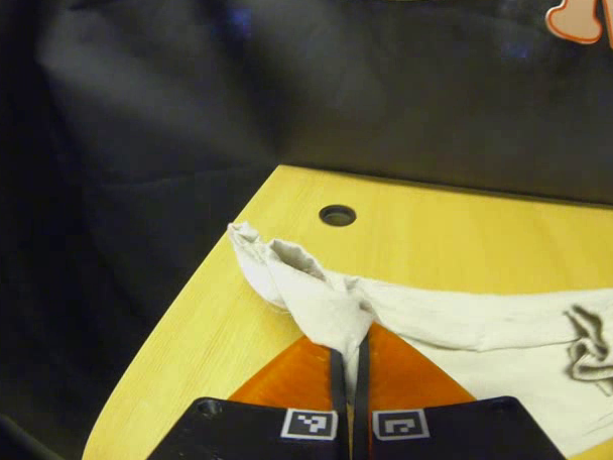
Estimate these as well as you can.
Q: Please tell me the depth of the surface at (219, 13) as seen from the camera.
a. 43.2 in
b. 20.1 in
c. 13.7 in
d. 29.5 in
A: c.
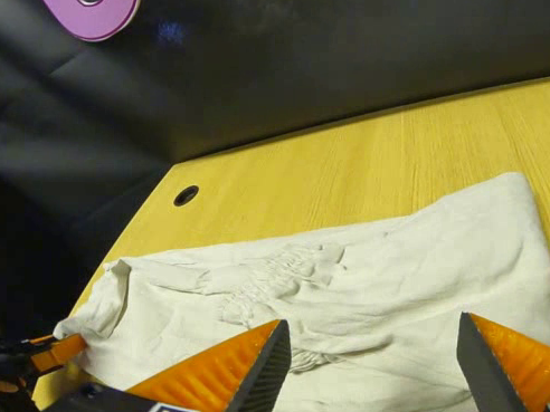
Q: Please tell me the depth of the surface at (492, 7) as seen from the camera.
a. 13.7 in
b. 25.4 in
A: a.
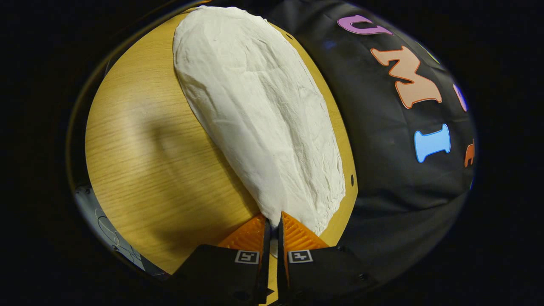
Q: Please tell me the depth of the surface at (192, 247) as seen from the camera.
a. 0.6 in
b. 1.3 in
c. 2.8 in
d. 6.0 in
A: c.
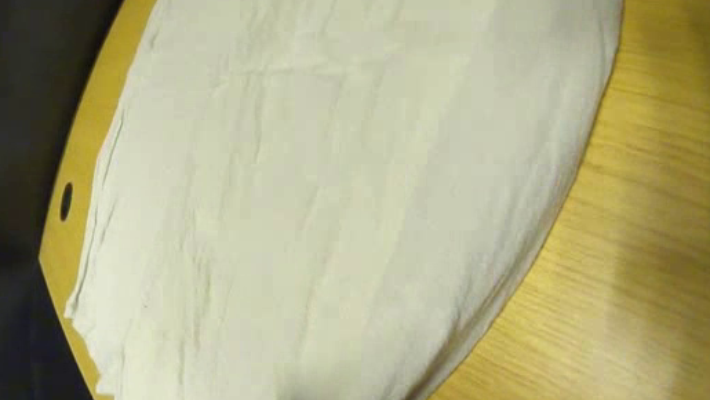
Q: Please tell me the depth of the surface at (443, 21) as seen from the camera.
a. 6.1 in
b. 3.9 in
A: a.
